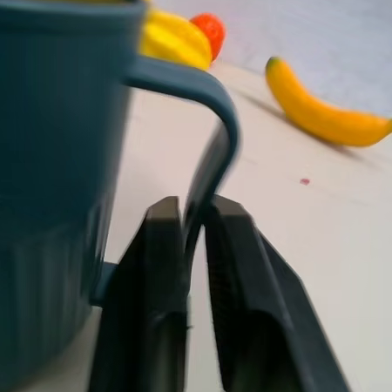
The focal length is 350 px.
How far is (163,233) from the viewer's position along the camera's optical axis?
7.1cm

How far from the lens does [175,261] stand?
2.54 inches

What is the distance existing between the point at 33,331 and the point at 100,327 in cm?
3.5

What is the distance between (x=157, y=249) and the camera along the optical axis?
2.62 inches

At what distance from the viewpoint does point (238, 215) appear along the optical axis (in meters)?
0.078

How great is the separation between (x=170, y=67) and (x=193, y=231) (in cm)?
4.1

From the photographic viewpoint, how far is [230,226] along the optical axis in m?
0.074

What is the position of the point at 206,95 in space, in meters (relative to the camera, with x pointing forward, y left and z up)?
(0.069, -0.002, 0.020)

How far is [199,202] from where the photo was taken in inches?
3.25

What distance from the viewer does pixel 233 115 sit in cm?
7.2

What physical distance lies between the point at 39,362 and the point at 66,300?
21 millimetres

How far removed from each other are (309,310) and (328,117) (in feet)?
1.162

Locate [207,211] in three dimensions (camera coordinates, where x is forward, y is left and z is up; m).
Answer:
(0.084, -0.003, -0.004)

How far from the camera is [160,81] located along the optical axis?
0.066 m

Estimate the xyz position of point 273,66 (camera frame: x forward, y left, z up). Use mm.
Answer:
(403, -89, 150)

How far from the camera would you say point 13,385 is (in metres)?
0.091
